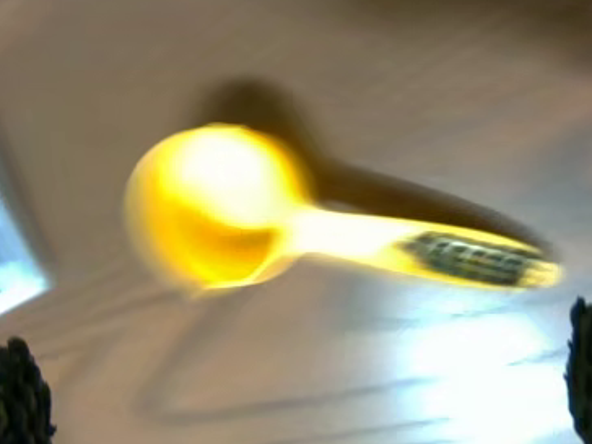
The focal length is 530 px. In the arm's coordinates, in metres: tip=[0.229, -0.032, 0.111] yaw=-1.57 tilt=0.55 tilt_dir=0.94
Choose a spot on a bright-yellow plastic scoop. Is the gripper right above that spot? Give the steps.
Bright-yellow plastic scoop: at (225, 220)
Where the gripper would land: (428, 249)
Gap right in the picture ≈ -0.093 m
Gap up in the picture ≈ 0.002 m
Picture right, in the arm's axes = (cos(yaw), sin(yaw)) = (cos(-1.57), sin(-1.57)) = (0.001, -1.000)
Picture up, in the arm's axes = (-sin(yaw), cos(yaw)) = (1.000, 0.001)
Move = gap right × picture right + gap up × picture up = -0.093 × (0.001, -1.000) + 0.002 × (1.000, 0.001) = (0.002, 0.093) m
New position = tip + move = (0.229, -0.032) + (0.002, 0.093) = (0.231, 0.061) m
Distance to move = √(0.002² + 0.093²) = 0.093 m
Lined up (within 0.02 m)? 0.093 ≥ 0.02, so no
